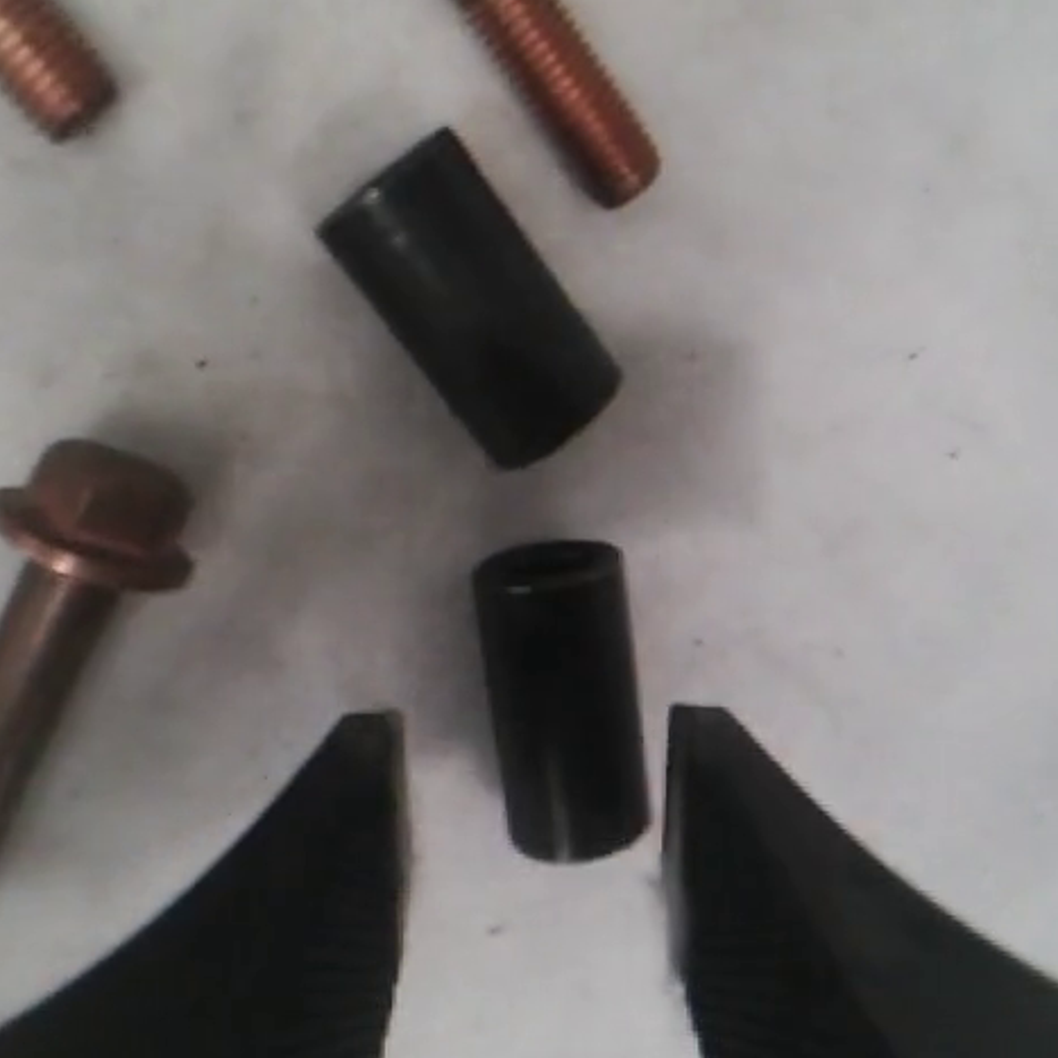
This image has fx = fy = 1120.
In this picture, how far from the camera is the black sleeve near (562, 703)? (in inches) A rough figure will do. 5 in.
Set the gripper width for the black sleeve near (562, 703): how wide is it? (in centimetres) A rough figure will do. 2 cm.
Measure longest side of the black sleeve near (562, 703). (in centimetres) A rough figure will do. 4 cm.
